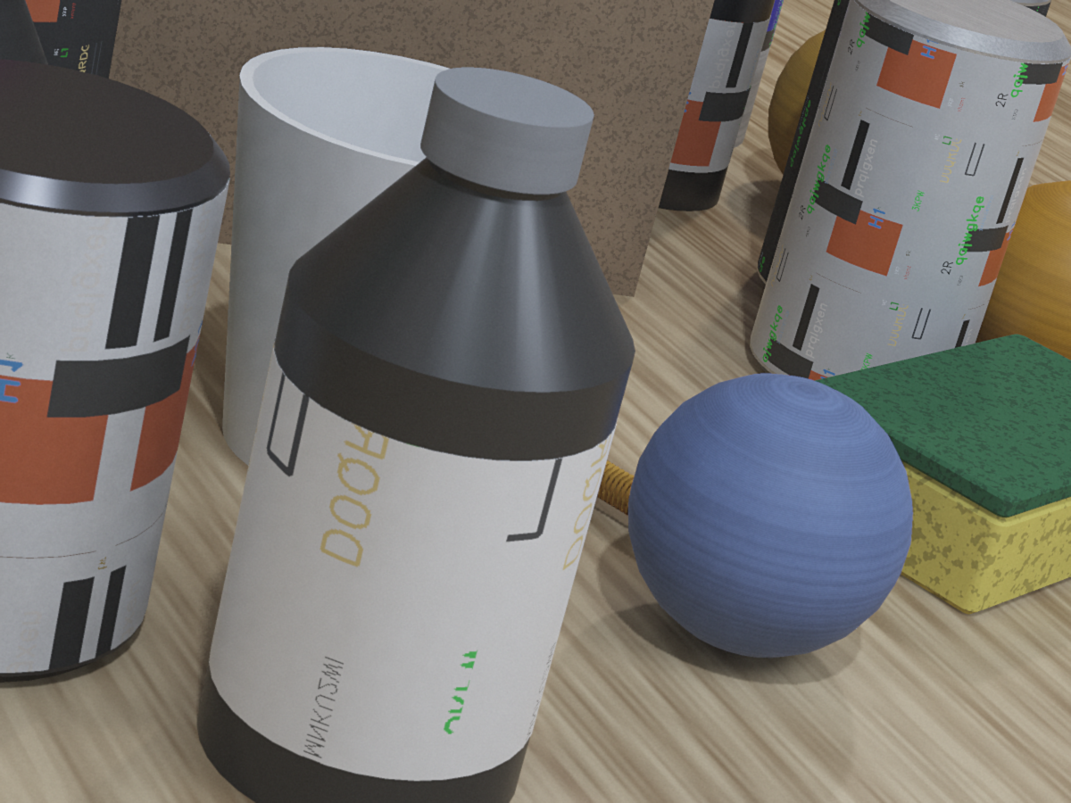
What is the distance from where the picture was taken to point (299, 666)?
458 millimetres

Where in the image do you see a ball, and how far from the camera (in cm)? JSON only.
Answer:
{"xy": [770, 516], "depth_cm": 53.5}

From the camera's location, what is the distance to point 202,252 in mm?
472

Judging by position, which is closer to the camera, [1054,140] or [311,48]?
[311,48]

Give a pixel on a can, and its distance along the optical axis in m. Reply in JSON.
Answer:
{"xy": [909, 183], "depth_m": 0.690}

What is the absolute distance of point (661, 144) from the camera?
750 mm

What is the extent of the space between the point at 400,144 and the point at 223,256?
0.375 ft

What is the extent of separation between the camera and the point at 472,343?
1.415 feet

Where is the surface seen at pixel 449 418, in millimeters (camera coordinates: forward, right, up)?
(432, -15, -3)

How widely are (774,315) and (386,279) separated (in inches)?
12.13

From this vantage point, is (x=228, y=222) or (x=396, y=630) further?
(x=228, y=222)

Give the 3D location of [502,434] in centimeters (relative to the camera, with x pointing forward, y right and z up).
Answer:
(43.5, -0.6, -0.6)

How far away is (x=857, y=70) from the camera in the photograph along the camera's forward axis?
2.271 feet

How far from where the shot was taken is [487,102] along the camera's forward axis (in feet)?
1.431

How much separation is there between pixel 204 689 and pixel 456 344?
0.341 feet

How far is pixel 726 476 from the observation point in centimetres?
53.8

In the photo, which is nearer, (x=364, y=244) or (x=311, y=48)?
(x=364, y=244)

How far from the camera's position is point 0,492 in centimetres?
46.6

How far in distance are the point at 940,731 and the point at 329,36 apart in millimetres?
283
